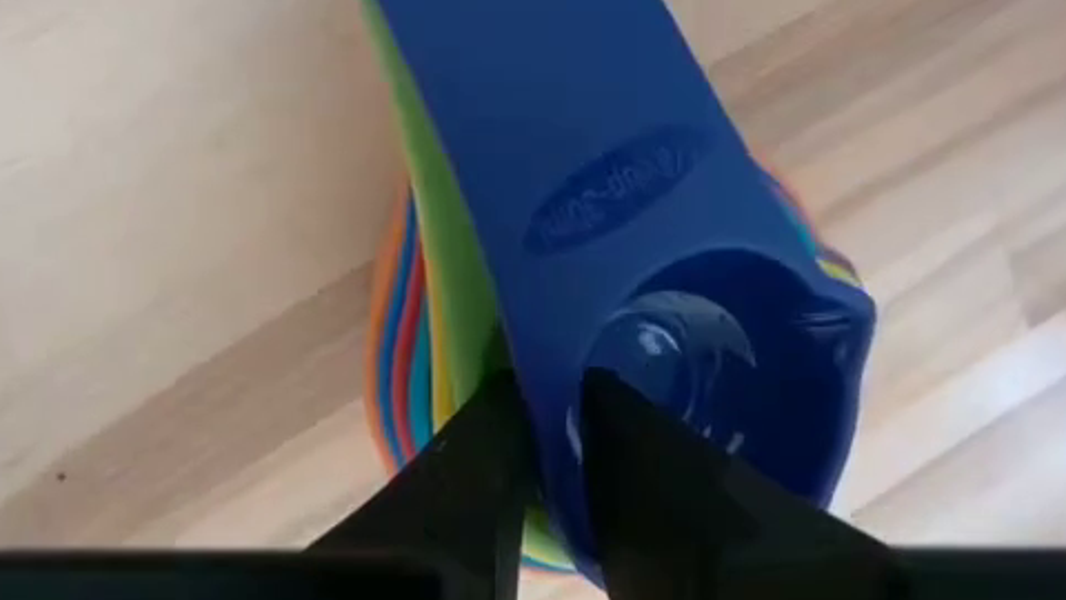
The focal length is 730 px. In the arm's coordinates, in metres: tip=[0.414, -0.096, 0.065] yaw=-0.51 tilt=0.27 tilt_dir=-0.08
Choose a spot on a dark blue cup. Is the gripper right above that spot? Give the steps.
Dark blue cup: pixel (676, 292)
Going straight down, the gripper lands at: (460, 280)
Error right in the picture ~ 0.019 m
Error up in the picture ~ 0.014 m
Picture right, in the arm's axes = (cos(yaw), sin(yaw)) = (cos(-0.51), sin(-0.51)) = (0.873, -0.488)
Picture up, in the arm's axes = (-sin(yaw), cos(yaw)) = (0.488, 0.873)
Move = error right * picture right + error up * picture up = 0.019 * (0.873, -0.488) + 0.014 * (0.488, 0.873) = (0.023, 0.003) m
Target = tip + move = (0.414, -0.096) + (0.023, 0.003) = (0.437, -0.093) m
Distance to move = sqrt(0.023**2 + 0.003**2) = 0.023 m
Lined up (within 0.02 m)? 0.023 >= 0.02, so no
